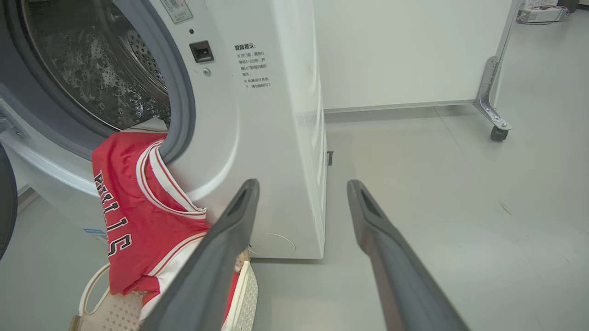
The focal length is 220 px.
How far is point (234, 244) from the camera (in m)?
0.08
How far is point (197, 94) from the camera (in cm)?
27.3
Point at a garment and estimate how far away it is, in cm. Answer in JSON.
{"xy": [158, 226], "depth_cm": 38.8}
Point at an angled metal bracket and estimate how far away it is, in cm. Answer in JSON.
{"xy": [483, 105], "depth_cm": 79.2}
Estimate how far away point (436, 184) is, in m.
0.64
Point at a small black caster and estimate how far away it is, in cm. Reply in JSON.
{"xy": [498, 134], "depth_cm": 70.8}
